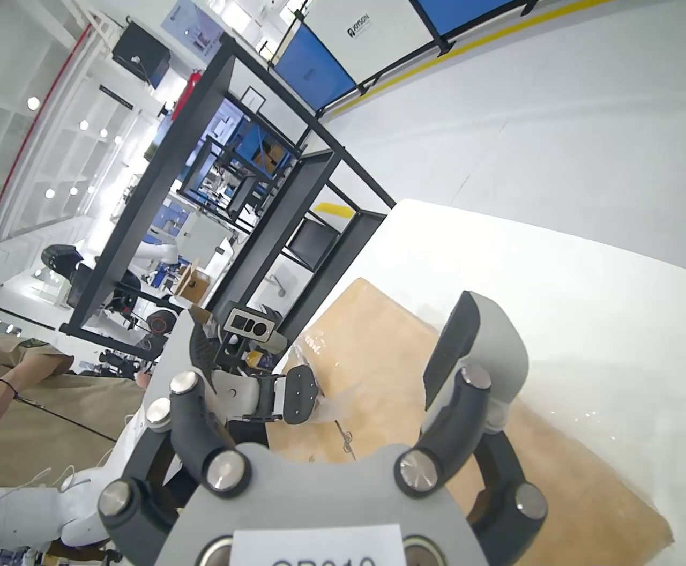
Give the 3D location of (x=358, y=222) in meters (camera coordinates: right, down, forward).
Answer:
(0.089, -0.245, 1.080)

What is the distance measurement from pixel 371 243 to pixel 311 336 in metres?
0.355

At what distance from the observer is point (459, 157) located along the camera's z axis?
136.2cm

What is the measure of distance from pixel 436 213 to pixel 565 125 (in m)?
1.051

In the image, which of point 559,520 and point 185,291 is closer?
point 559,520

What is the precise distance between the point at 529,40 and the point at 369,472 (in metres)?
2.294

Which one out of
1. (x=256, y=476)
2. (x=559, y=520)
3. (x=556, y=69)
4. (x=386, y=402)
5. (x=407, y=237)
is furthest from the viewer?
(x=556, y=69)

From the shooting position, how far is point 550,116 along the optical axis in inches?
42.35

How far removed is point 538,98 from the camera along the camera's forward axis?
116.2 cm

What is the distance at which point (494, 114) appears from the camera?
4.344 feet

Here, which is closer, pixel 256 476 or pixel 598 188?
pixel 256 476

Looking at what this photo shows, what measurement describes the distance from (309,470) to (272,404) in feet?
0.782

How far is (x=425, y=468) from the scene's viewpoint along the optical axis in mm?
57

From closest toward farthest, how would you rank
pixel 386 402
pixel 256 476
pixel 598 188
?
1. pixel 256 476
2. pixel 386 402
3. pixel 598 188

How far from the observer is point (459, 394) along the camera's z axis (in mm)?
69

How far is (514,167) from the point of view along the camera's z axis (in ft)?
3.586

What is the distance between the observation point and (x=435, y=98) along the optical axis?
1804mm

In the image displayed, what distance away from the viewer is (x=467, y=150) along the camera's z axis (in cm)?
134.7

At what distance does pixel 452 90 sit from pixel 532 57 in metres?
0.498

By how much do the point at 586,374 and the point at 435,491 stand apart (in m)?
0.307

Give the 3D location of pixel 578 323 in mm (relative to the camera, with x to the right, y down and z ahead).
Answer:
(265, 44, 273)

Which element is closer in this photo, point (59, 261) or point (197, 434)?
point (197, 434)

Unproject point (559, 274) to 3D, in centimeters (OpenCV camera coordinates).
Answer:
(27.5, -1.1, 30.8)
